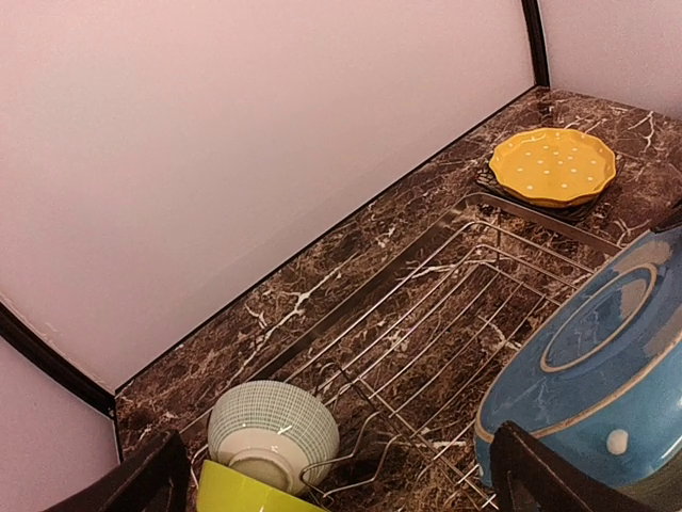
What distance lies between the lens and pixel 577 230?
0.398m

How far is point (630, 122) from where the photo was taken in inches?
19.84

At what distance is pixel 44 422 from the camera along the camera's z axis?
0.353 metres

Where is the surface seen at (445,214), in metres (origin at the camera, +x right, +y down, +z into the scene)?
(0.168, -0.062, 0.520)

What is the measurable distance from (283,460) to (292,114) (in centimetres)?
45.3

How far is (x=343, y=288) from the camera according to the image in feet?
1.606

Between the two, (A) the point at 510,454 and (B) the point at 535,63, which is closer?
(A) the point at 510,454

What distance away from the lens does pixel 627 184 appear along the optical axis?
0.412m

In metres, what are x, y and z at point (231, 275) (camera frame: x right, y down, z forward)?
(-0.160, 0.030, 0.569)

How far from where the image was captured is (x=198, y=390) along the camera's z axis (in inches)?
17.69

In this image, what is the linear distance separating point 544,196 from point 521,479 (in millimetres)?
445

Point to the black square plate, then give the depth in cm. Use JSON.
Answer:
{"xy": [526, 203], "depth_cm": 45.3}

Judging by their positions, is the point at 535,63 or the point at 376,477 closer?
the point at 376,477

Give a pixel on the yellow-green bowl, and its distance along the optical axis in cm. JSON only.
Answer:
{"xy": [245, 494], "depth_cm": 19.4}

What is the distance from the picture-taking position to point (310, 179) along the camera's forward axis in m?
0.572

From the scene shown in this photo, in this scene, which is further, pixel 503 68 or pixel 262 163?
pixel 503 68

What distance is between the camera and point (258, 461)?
225mm

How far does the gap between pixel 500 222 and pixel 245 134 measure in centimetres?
37.6

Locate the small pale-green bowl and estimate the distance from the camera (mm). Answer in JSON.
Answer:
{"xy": [272, 425], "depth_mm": 241}

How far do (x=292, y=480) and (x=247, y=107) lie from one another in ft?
1.486
